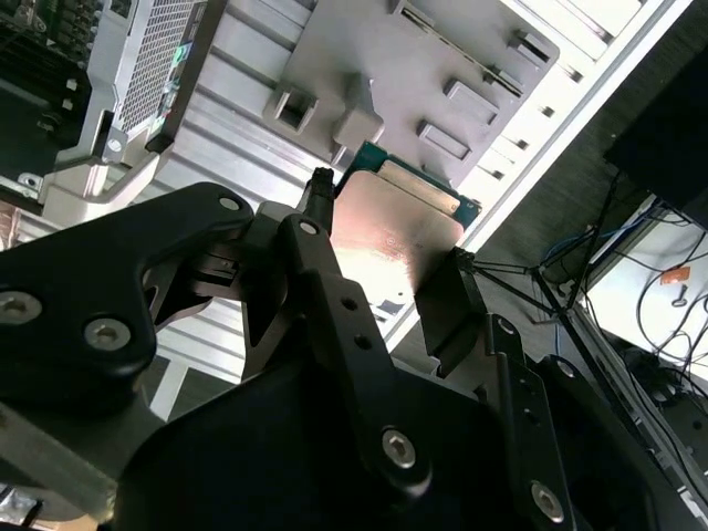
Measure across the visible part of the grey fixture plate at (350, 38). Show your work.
Physical span ≈ 21.6 cm
Edges: (305, 27), (503, 126)
Span in the image = sqrt((503 - 305)^2 + (126 - 27)^2) = 221 px
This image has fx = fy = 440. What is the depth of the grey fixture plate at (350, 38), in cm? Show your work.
Distance = focal length * physical span / span in the image = 440 * 21.6 / 221 = 43.0 cm
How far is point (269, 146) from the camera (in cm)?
46.5
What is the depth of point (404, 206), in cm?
13.8
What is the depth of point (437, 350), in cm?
13.4
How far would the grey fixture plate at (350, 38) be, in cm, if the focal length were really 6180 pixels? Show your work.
Distance = focal length * physical span / span in the image = 6180 * 21.6 / 221 = 604.0 cm
